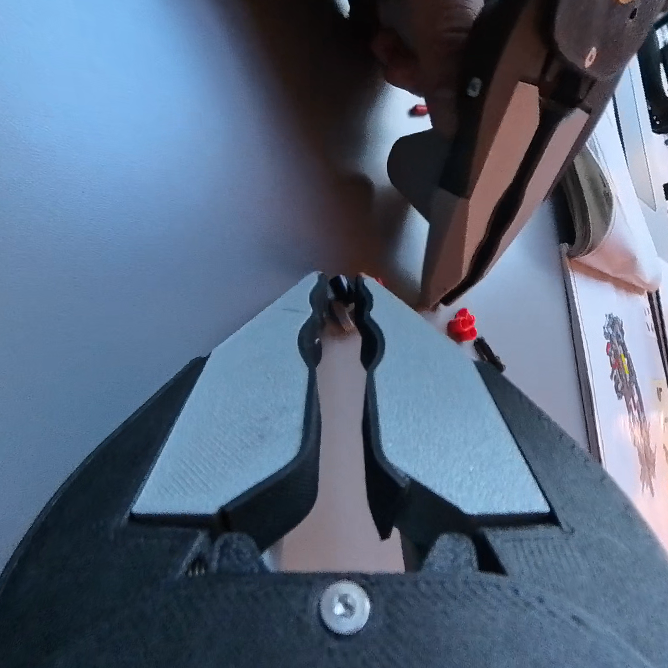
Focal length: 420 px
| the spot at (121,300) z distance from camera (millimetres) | 124 |
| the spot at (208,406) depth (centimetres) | 8 |
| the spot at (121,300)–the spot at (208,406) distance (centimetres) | 6 |
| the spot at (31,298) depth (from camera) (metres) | 0.11 |
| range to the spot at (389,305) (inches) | 5 |
